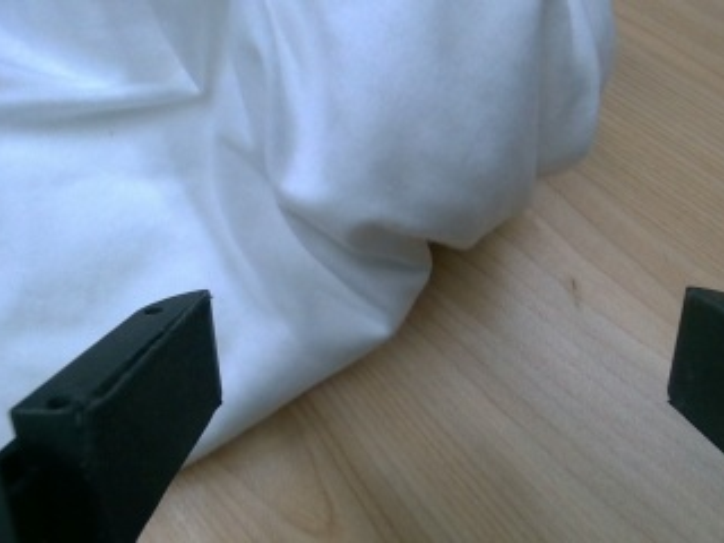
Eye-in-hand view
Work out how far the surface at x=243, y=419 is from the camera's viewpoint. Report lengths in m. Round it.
The depth is 0.14 m.

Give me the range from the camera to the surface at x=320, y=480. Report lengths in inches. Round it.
Roughly 5 in from the viewpoint.

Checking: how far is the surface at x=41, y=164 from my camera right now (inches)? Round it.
It's roughly 7 in from the lens.

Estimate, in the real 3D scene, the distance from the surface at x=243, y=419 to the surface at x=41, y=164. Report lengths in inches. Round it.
Straight line: 5 in.

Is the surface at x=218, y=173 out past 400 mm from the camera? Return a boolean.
False

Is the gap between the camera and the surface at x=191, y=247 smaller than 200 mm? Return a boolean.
True

